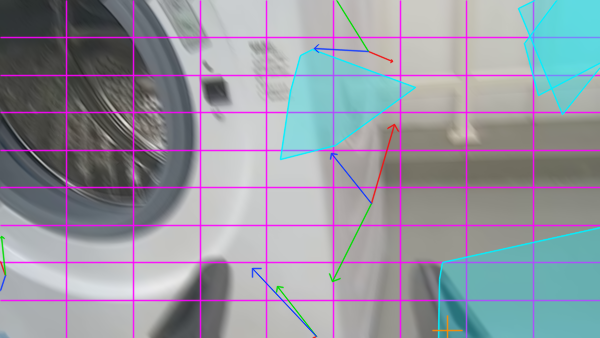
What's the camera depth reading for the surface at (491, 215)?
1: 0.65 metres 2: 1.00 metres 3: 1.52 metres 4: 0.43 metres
2
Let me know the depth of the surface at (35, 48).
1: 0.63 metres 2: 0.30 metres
1
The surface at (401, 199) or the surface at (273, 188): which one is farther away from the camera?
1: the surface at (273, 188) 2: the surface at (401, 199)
2
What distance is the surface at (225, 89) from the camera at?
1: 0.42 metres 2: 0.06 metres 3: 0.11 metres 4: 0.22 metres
1
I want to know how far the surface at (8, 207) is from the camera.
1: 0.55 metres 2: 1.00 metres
1
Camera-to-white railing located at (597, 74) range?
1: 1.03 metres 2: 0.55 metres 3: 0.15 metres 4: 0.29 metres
1
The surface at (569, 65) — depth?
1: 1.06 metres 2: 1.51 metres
1
